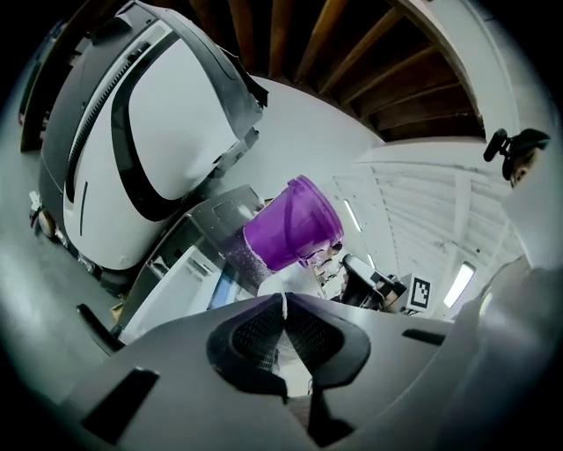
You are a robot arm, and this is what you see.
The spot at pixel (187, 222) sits 159 mm from the camera.
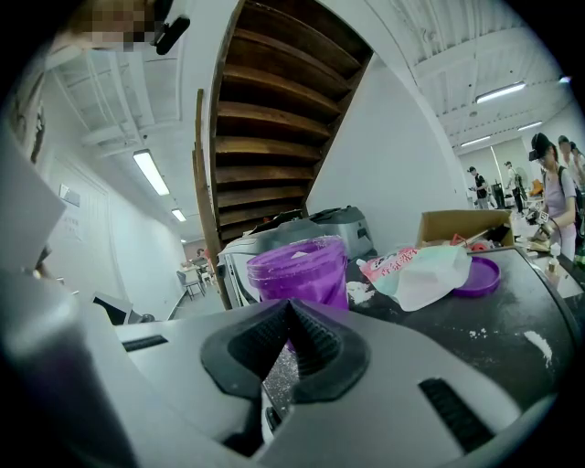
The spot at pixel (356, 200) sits 1392 mm from the camera.
